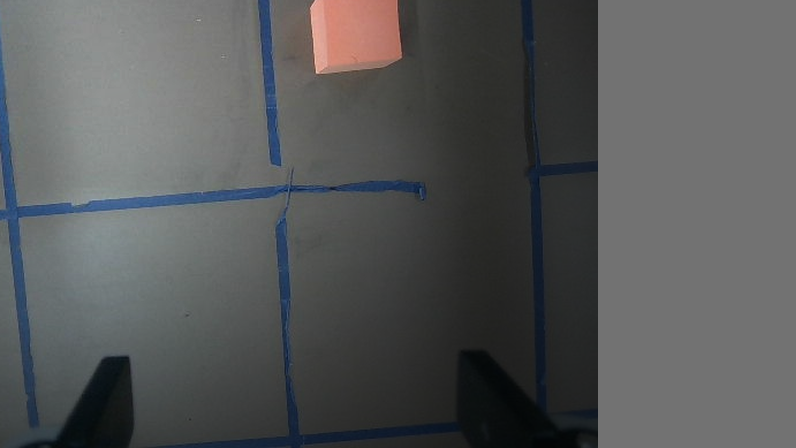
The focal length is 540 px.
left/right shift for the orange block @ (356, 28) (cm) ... 6.9 to the right
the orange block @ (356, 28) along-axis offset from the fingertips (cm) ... 28.3
